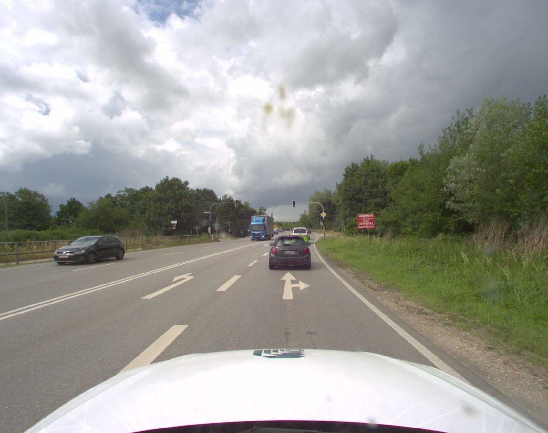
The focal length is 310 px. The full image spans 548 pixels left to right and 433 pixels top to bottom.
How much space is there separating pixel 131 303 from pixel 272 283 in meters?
3.90

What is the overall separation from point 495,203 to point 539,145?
9.41 ft

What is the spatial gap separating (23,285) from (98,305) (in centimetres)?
493

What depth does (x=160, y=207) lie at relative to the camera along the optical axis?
1843 inches

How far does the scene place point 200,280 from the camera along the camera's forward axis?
993 centimetres

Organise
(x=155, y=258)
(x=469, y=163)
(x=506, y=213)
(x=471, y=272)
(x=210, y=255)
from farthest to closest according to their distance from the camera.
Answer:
(x=210, y=255) → (x=155, y=258) → (x=469, y=163) → (x=506, y=213) → (x=471, y=272)

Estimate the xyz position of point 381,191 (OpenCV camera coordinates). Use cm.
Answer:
(1335, -300, 3929)

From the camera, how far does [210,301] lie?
6.94 meters

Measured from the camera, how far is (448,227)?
62.4ft

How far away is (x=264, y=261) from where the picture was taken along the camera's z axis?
16.4 meters

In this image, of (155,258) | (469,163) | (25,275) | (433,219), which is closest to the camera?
(25,275)

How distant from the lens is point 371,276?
10378mm

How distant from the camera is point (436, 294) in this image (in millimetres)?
7139

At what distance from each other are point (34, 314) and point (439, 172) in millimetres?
19175

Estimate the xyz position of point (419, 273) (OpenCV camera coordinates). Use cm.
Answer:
(447, 176, 957)

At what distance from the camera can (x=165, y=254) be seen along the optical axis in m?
22.3

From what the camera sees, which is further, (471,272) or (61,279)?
(61,279)

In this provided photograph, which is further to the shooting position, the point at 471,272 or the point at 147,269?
the point at 147,269

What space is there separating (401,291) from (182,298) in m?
5.34

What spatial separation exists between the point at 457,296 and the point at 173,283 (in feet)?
24.6

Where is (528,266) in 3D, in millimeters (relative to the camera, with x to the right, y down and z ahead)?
(6169, 1217, 7557)

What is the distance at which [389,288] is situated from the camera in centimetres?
825

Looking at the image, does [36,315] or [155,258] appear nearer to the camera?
[36,315]
